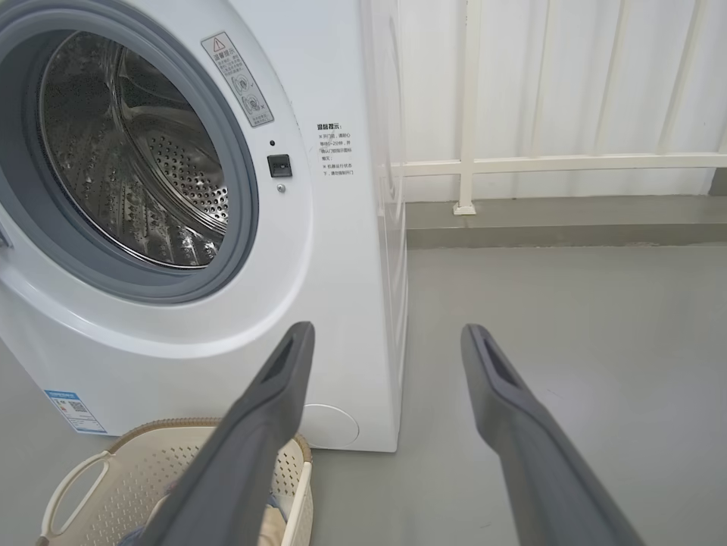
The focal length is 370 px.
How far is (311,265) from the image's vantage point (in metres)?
0.414

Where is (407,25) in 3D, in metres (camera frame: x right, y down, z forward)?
(0.121, -0.687, 1.080)

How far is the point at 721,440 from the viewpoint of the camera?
0.538 metres

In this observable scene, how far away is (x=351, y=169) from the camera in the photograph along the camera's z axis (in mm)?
358

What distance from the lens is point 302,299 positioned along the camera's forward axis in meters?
0.436

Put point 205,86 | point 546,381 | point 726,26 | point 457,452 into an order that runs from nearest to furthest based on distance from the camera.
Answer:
point 205,86 < point 457,452 < point 546,381 < point 726,26

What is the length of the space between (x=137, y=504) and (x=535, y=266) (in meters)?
1.054

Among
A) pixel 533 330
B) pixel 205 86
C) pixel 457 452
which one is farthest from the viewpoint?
pixel 533 330

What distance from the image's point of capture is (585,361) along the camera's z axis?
725 millimetres

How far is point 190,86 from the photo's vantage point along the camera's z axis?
35.9 centimetres

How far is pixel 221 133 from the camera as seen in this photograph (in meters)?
0.374

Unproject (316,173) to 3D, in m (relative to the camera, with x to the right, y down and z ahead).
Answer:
(-0.045, -0.094, 0.365)

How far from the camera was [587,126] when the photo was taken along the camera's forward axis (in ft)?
3.800

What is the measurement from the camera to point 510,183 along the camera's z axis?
136.0cm

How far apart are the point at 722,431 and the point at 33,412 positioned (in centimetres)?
129.2

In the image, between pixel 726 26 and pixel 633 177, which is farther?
pixel 633 177

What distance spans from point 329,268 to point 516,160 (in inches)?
40.79

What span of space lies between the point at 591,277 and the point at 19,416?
1.374 metres

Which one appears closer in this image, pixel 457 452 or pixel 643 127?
pixel 457 452

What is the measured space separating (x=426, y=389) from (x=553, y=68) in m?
1.015

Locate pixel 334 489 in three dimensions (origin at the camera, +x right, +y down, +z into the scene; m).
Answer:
(-0.046, 0.331, 0.547)

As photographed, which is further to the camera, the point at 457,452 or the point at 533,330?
the point at 533,330

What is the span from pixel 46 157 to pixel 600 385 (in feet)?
3.098
